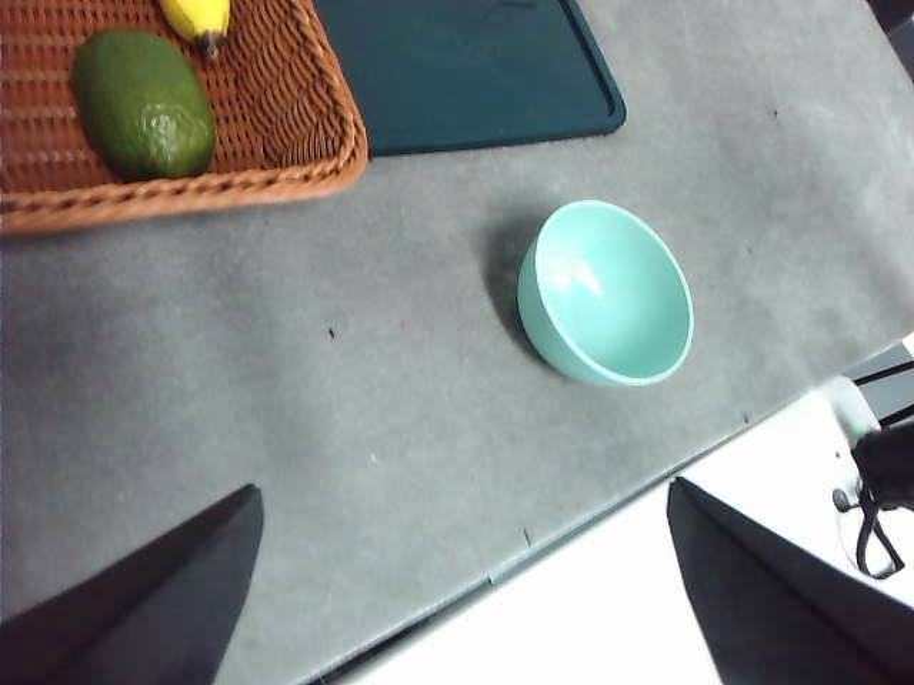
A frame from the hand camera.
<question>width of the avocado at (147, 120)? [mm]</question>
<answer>Somewhere near 53 mm.</answer>
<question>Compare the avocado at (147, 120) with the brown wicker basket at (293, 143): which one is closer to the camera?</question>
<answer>That would be the avocado.</answer>
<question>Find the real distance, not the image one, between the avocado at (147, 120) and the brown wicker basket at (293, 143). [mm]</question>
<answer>Best guess: 84 mm.</answer>
